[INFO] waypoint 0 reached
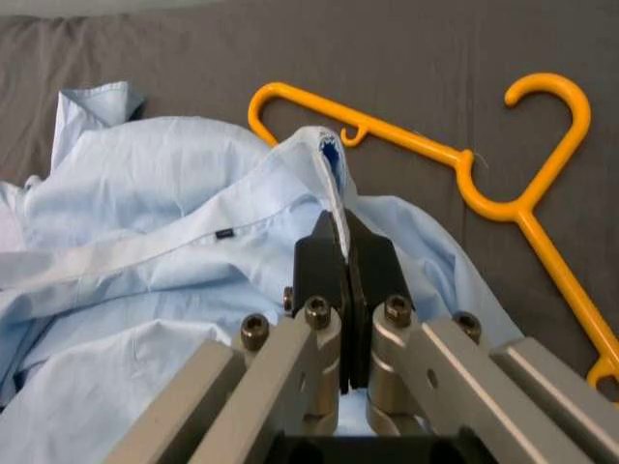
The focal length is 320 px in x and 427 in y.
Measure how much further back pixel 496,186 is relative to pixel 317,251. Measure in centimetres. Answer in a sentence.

The distance from the camera to pixel 496,186 exceeds that to pixel 317,251 by 12.5 centimetres.

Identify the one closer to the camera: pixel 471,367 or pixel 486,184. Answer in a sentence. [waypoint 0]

When pixel 471,367 and pixel 486,184 are compared by distance to the camera, the closer is pixel 471,367.

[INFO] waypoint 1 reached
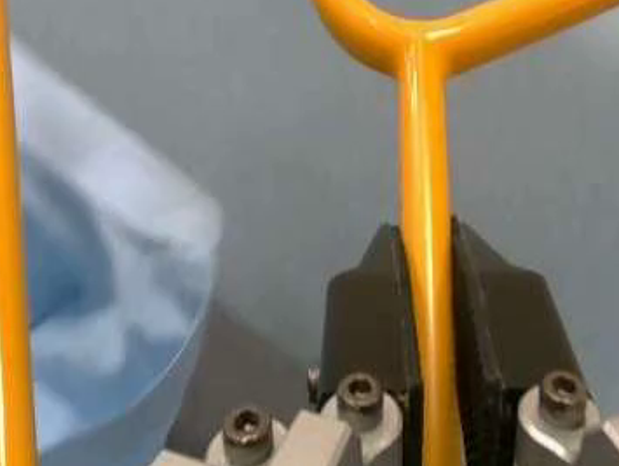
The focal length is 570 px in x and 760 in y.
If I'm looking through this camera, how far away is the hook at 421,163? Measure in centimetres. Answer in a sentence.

Relative to the camera, the hook at 421,163 sits at a depth of 13.0 centimetres.

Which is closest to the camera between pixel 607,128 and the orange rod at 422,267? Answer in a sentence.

Between pixel 607,128 and the orange rod at 422,267, the lens is nearest to the orange rod at 422,267.

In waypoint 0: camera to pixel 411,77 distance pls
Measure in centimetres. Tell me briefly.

The photo places pixel 411,77 at a depth of 29.9 centimetres.

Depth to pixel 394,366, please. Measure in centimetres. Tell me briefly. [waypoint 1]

In camera coordinates, pixel 394,366 has a depth of 9.3 centimetres.

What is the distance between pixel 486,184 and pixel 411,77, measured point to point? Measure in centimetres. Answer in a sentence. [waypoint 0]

Measured point to point, pixel 486,184 and pixel 411,77 are 10.9 centimetres apart.

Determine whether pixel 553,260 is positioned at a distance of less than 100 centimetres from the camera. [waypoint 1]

yep

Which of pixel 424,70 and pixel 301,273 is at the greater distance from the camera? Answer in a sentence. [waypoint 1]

Of pixel 424,70 and pixel 301,273, the camera is farther from pixel 301,273.

